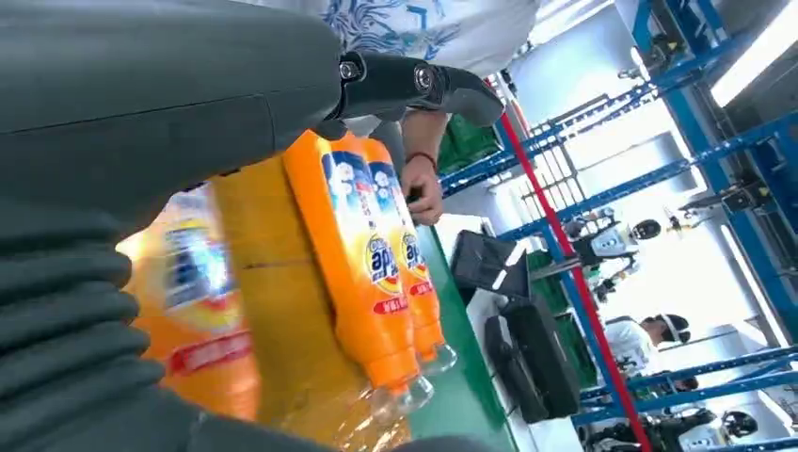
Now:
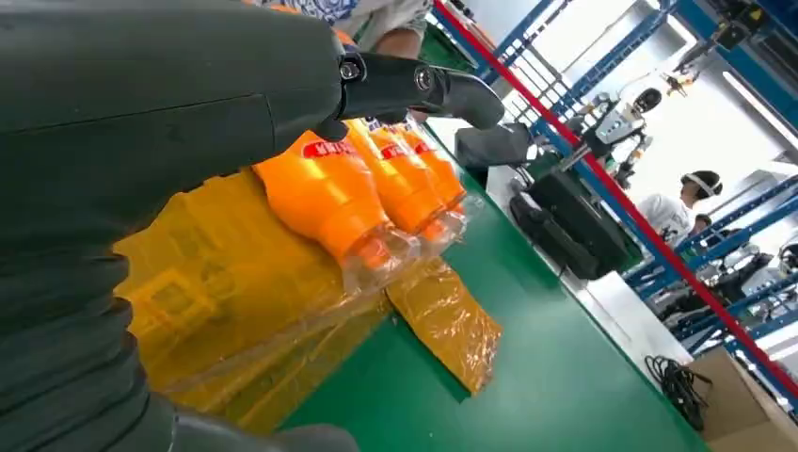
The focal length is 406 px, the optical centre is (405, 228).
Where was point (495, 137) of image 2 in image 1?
[493, 256]
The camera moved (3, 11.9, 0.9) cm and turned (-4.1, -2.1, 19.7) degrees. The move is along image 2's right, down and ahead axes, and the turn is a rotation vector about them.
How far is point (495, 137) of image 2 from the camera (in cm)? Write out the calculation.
Match in image 1: (493, 256)
Lens distortion: small
Corrected for the turn = (493, 256) rotated by (4.1, 2.1, -19.7) degrees = (508, 193)
Parallax in y = 193 - 137 = 56 px
Pixels from centre = 193 - 228 = -35 px
Depth = (focal length · move down - pixels from centre · move ahead) / parallax = (406 · 11.9 - (-35) · 0.9) / 56 = (4831.4 - (-31.5)) / 56 = 4862.9 / 56 = 86.8 cm
